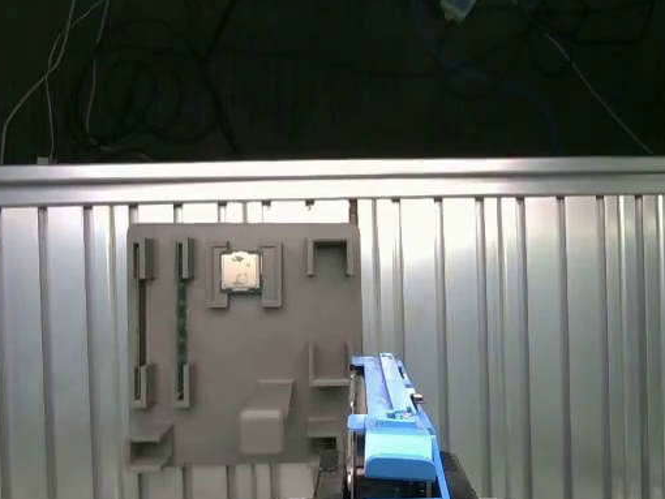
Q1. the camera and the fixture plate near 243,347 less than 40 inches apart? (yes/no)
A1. Yes

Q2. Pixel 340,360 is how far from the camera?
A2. Approximately 18.2 inches

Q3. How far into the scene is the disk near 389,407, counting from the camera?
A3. Approximately 6.4 inches

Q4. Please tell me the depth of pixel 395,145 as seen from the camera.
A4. Approximately 52.1 inches

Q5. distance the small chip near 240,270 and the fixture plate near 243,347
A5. Approximately 2.7 inches

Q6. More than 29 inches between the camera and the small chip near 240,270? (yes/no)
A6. No

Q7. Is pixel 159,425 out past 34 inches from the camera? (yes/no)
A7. No

